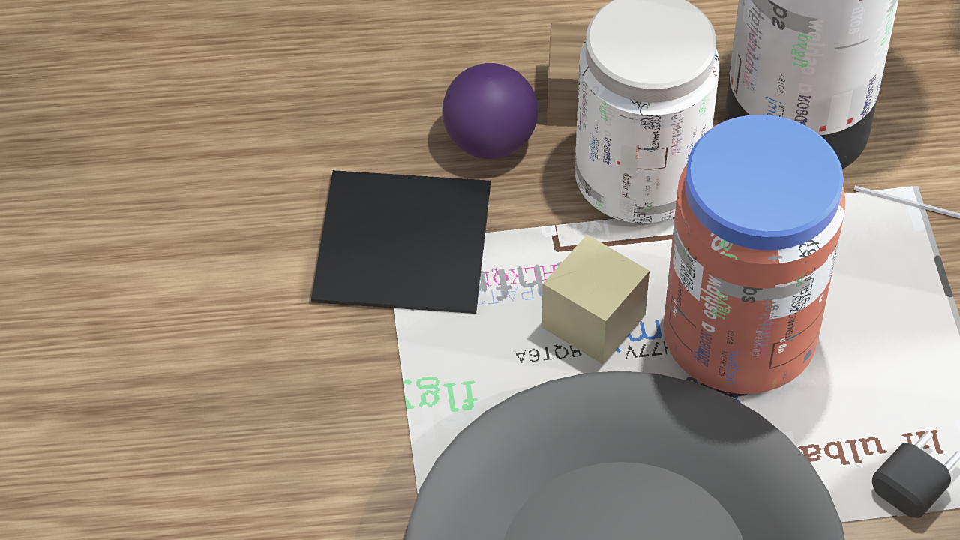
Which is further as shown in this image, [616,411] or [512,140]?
[512,140]

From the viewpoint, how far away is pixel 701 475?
3.775 ft

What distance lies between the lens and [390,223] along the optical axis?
1.256 m

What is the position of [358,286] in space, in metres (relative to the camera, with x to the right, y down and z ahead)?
(-0.069, 0.010, 1.229)

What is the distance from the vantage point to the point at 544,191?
4.182 ft

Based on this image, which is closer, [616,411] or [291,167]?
[616,411]

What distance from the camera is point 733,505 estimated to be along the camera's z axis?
1140 millimetres

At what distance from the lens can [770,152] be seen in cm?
110.1

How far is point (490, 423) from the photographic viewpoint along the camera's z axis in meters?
1.157

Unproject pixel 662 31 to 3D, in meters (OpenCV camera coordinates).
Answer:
(0.100, -0.130, 1.182)

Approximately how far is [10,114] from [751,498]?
0.511m

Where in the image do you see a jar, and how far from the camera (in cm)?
(643, 104), 117.3 cm

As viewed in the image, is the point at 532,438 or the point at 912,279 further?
the point at 912,279

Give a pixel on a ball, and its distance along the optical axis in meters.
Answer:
(490, 110), 1.246 meters

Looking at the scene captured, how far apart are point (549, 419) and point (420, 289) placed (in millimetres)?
119

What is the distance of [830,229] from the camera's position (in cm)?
109.4

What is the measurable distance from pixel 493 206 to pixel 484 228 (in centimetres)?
2.1

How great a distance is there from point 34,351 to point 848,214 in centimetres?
47.5

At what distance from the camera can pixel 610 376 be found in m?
1.173
